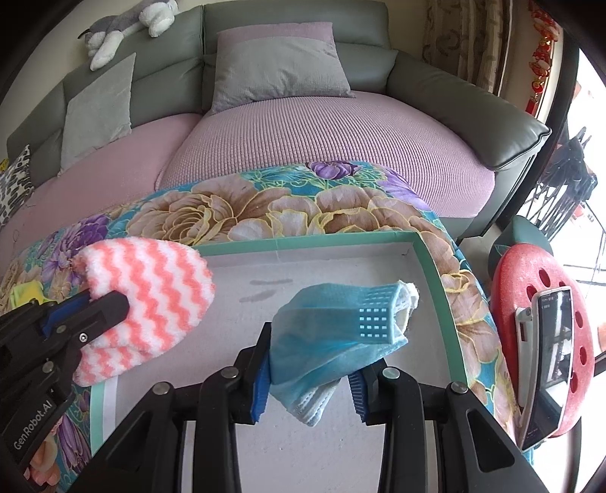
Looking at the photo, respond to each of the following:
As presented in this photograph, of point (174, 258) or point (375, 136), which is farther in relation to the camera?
point (375, 136)

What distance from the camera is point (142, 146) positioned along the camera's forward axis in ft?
1.427

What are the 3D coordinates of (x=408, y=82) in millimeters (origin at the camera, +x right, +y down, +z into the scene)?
(365, -668, 581)

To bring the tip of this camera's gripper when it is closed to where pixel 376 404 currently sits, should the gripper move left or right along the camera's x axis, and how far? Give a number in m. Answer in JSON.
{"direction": "right", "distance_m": 0.023}

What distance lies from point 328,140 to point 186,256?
34.0cm

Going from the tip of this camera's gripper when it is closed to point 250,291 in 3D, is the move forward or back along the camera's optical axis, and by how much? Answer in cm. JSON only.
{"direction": "forward", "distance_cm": 6.4}

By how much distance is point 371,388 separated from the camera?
7.2cm

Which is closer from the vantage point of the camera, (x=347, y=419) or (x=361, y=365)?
(x=361, y=365)

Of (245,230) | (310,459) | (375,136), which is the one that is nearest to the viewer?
(310,459)

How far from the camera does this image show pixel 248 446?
12.5 cm

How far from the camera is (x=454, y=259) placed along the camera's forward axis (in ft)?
0.698

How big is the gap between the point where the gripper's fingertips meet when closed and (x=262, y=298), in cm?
7.1

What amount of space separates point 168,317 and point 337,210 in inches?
7.90

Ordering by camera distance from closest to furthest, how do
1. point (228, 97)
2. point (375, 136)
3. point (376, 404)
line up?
point (376, 404) < point (375, 136) < point (228, 97)

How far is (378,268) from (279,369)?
13.9 cm

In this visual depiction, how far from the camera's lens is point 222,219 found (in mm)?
255

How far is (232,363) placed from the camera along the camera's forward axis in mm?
160

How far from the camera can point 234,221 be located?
252mm

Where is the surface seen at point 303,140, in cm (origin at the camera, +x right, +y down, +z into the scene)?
(-0.6, -22.5, 36.9)

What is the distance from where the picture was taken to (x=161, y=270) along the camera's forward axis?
0.126 metres

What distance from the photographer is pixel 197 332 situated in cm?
17.4

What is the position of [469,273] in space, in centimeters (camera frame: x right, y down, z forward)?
(17.3, 0.6, 20.6)

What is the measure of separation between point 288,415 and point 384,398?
0.097 meters

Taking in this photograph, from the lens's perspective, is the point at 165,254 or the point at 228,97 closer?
the point at 165,254

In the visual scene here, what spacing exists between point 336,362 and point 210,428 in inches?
1.86

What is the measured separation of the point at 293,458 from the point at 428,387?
112mm

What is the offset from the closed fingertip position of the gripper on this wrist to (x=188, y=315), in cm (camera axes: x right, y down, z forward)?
(-8.1, -0.5, 1.1)
